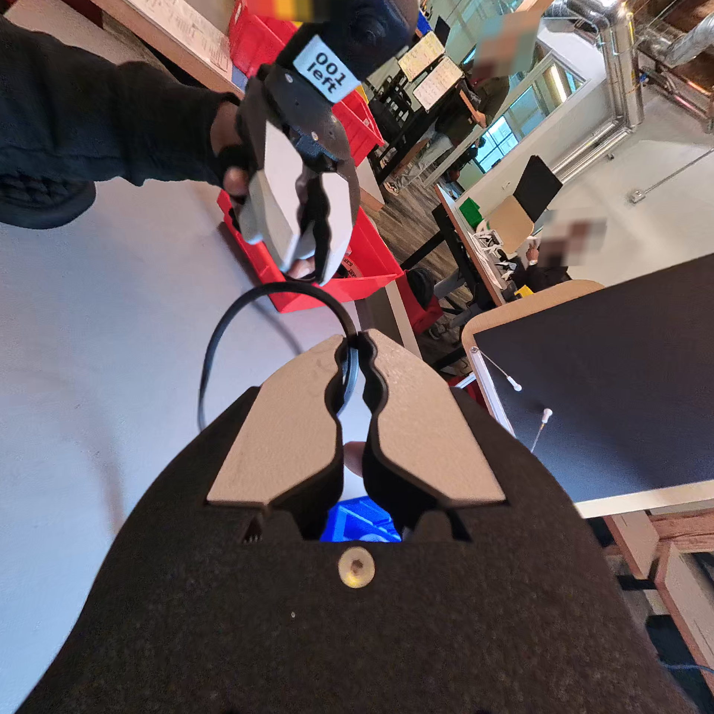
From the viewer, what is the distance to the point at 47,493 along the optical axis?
0.221m

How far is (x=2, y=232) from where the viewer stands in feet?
0.917

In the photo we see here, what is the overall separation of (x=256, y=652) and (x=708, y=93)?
5.177 meters

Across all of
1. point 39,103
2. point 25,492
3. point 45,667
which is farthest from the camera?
point 39,103

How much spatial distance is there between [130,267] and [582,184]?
5.785 meters

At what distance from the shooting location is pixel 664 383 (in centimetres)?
40.5

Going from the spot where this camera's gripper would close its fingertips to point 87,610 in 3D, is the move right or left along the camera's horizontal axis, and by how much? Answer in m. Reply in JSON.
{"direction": "left", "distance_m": 0.043}

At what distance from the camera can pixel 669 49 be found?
2909mm

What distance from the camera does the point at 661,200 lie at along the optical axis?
364.9cm

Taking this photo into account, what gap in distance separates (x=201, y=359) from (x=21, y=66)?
10.41 inches

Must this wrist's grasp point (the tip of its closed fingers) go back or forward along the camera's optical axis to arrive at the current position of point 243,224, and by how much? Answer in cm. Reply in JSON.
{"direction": "forward", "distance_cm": 6.4}

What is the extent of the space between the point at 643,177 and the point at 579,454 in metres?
5.357

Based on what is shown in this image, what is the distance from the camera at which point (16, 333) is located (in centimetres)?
25.2

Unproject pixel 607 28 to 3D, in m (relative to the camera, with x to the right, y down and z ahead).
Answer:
(2.520, -3.311, 3.019)

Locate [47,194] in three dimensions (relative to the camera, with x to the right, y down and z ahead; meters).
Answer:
(-0.314, -0.165, 0.303)

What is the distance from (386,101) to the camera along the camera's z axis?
3.450 m

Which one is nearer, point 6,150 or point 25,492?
point 25,492

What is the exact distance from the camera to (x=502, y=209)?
204.0cm

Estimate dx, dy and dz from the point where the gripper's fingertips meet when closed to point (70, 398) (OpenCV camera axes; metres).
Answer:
(-0.244, 0.044, 0.111)

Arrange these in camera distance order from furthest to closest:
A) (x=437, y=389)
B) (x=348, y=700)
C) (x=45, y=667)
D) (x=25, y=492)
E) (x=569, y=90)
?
(x=569, y=90) → (x=25, y=492) → (x=45, y=667) → (x=437, y=389) → (x=348, y=700)

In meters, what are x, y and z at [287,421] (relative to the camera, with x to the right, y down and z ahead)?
(-0.019, 0.018, 0.083)

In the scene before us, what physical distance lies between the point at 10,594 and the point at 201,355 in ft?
0.745

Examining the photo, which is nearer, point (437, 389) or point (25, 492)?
point (437, 389)

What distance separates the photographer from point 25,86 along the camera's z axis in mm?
229

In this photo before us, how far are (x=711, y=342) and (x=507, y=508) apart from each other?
56.5 centimetres

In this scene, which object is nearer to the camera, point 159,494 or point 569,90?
point 159,494

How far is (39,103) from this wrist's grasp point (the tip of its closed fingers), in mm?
328
